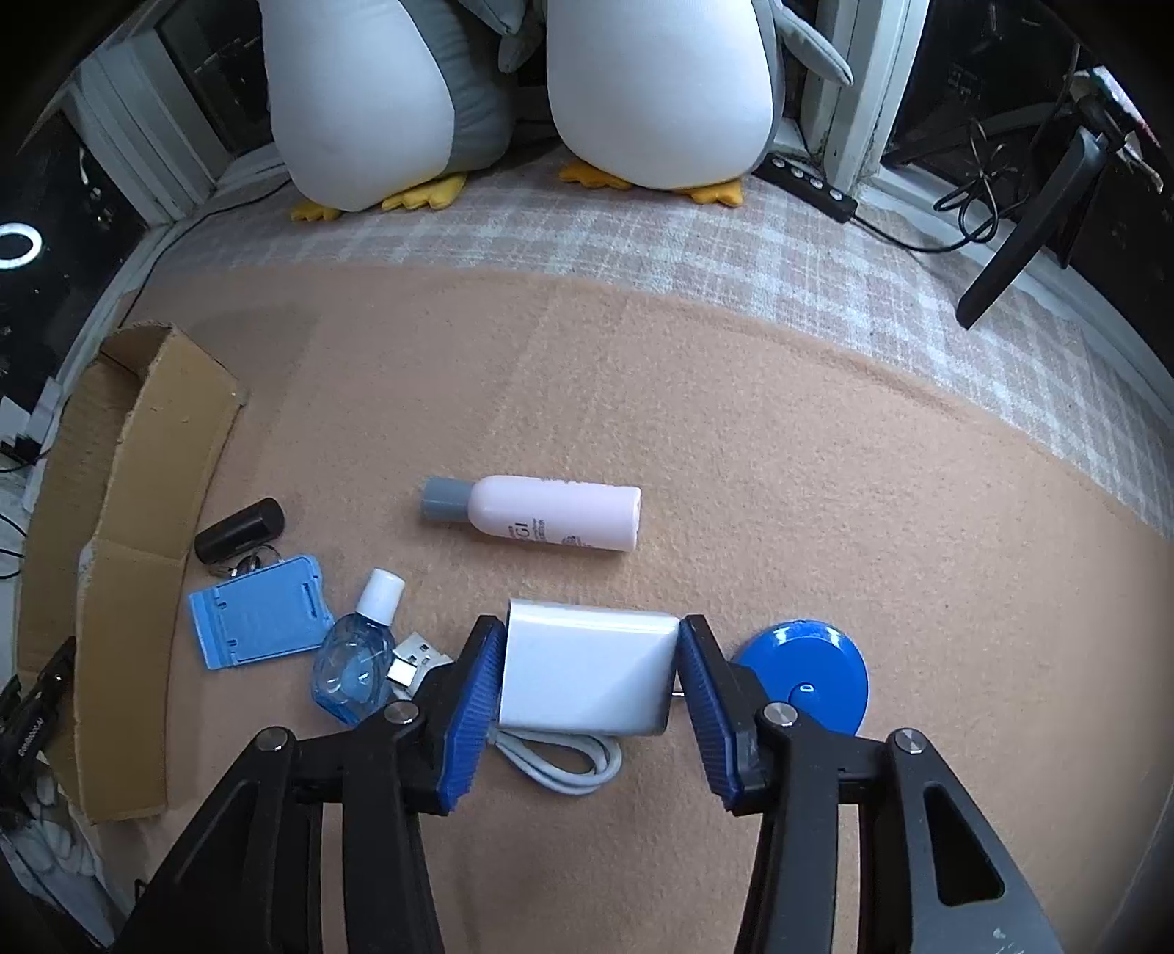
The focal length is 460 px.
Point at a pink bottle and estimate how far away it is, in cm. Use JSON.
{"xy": [519, 508], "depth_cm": 13.8}
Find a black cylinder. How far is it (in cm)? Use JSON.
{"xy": [254, 525], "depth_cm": 15.2}
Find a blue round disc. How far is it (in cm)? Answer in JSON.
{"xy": [805, 664], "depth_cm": 12.1}
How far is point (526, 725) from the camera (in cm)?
10.9
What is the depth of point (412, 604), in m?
0.151
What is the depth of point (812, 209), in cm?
20.1
